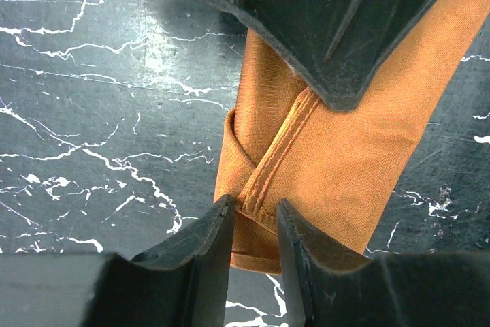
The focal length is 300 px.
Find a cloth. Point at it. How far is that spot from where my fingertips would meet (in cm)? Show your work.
Where the fingertips would meet: pixel (253, 201), depth ≈ 14.9 cm
Cloth: pixel (309, 154), depth ≈ 15.2 cm
Forward = object depth - fingertip depth = 15.2 - 14.9 = 0.3 cm
Right of the fingertips ≈ 2.8 cm
Down from the fingertips ≈ -2.3 cm
Total distance = sqrt(forward^2 + right^2 + down^2) = sqrt(0.3^2 + 2.8^2 + (-2.3)^2) = 3.6 cm
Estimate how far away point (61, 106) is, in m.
0.180
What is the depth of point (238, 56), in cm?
16.0
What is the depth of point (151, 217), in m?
0.188
